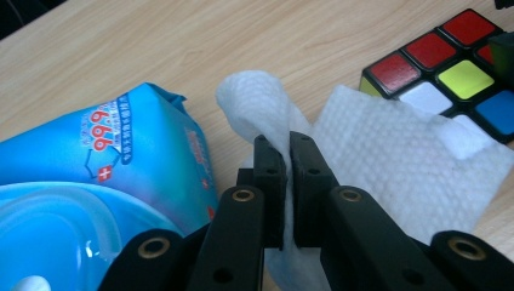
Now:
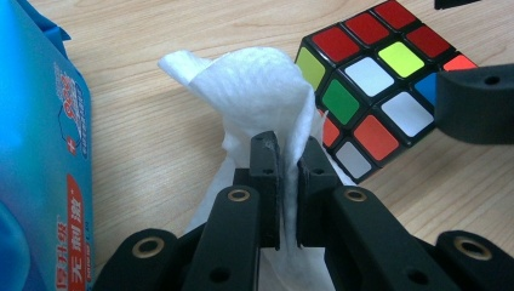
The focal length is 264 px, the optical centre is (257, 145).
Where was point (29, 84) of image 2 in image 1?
[178, 152]
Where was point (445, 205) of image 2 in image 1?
out of view
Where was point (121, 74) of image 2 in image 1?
[222, 114]
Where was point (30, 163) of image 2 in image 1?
[190, 205]
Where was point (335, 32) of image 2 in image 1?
[395, 59]
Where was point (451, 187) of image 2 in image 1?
out of view
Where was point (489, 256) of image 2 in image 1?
on the gripper
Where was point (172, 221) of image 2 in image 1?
hidden
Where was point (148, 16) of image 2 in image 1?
[233, 59]
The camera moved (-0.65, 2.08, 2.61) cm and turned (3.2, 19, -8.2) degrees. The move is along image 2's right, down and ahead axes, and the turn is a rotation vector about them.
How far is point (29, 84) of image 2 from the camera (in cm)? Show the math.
Match in image 1: (178, 152)
Lens distortion: small
With the camera's turn undone = (178, 152) rotated by (-3.2, -19, 8.2) degrees = (66, 149)
Shift in y = 149 - 84 = 65 px
Pixels from centre = 149 - 145 = 4 px
Depth = (focal length · move down - pixels from centre · move ahead) / shift = (264 · 2.08 - 4 · 2.61) / 65 = (549.12 - 10.44) / 65 = 538.68 / 65 = 8.3 cm
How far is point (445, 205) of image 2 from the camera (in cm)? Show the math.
Match in image 1: out of view, so can't triangulate
Depth ≈ 13.8 cm
